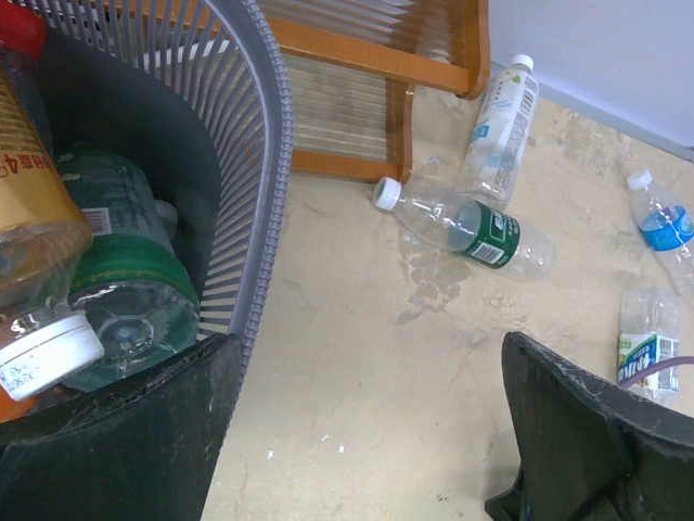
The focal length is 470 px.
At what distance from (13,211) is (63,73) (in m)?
0.154

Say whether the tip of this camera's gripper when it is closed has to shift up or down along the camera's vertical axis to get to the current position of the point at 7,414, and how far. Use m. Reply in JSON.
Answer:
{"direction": "down", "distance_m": 0.031}

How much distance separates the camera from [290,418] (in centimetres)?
45.6

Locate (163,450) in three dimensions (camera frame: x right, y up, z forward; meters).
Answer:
(-0.038, -0.040, 0.100)

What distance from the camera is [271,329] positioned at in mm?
460

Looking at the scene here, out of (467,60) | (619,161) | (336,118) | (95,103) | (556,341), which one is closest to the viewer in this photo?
(95,103)

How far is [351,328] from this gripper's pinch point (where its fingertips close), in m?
0.344

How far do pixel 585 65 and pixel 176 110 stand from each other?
54.3 cm

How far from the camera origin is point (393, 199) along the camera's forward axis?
18.84 inches

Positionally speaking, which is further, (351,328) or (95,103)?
(351,328)

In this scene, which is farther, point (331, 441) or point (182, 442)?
point (331, 441)

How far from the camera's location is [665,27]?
49.6cm

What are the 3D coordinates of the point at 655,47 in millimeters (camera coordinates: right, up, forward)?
(375, 260, 531)

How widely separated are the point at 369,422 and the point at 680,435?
0.444 m

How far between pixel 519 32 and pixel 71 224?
1.784 ft

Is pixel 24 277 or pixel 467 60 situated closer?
pixel 24 277

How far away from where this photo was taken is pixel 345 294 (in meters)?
0.491

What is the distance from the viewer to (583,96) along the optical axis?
2.142ft

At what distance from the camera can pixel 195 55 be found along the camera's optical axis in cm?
22.0

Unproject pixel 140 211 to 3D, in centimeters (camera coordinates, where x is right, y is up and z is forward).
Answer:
(-10.8, 2.6, 25.9)

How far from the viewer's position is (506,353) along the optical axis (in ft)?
0.455

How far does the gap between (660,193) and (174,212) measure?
0.658 metres

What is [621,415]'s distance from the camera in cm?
7.6

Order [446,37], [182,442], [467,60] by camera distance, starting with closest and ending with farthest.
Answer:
[182,442], [467,60], [446,37]

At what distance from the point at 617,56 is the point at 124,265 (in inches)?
24.39

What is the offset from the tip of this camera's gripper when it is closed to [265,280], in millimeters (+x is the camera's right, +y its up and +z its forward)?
(-36, 18, 18)

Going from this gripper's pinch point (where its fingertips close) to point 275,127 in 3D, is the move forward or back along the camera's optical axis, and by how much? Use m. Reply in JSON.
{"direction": "forward", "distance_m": 0.035}
